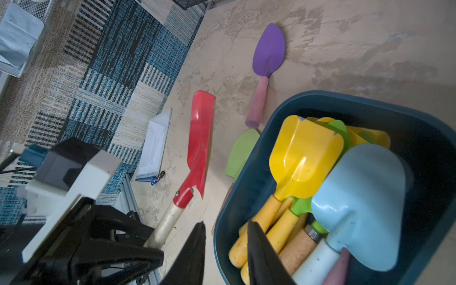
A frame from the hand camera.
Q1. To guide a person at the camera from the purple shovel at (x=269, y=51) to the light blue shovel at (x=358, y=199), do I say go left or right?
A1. right

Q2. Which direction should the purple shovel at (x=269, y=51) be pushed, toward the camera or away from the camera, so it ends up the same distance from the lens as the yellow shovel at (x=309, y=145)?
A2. toward the camera

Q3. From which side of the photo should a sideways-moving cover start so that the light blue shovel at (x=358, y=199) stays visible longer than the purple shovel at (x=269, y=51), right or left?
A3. left

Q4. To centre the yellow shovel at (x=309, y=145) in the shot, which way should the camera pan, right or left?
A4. right

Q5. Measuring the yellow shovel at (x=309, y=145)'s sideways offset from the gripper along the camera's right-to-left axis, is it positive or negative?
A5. negative

